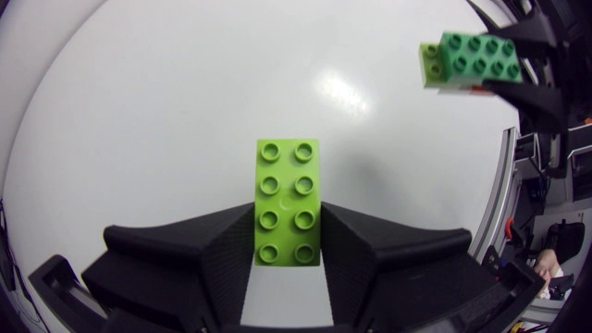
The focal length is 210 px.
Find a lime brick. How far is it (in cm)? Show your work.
Location: (288, 201)
Opposite edges: (254, 202), (320, 202)
Apparent size = 320 − 254 = 66 px
Real size ≈ 3.1 cm
Depth = focal length × real size ÷ apparent size = 210 × 3.1 ÷ 66 = 9.9 cm
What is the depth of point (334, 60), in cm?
24.9
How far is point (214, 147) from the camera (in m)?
0.214
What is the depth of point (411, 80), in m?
0.259
